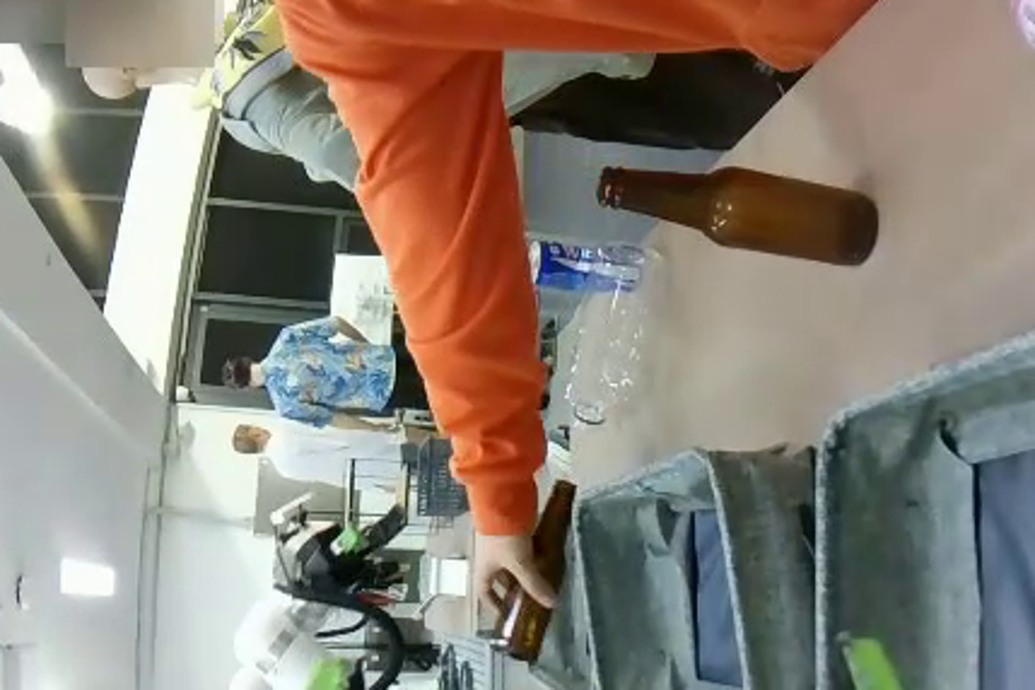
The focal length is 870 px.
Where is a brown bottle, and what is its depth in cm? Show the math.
Position in the image: (744, 208)
Opposite edges: (732, 247), (745, 169)
Span in pixels = √((745 - 732)² + (247 - 169)²) = 79 px
Actual span ≈ 5.3 cm
Distance from the camera = focal length × actual span / span in pixels = 870 × 5.3 / 79 = 58.4 cm
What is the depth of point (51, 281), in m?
3.32
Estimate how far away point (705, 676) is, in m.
0.76
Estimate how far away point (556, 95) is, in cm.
130.9
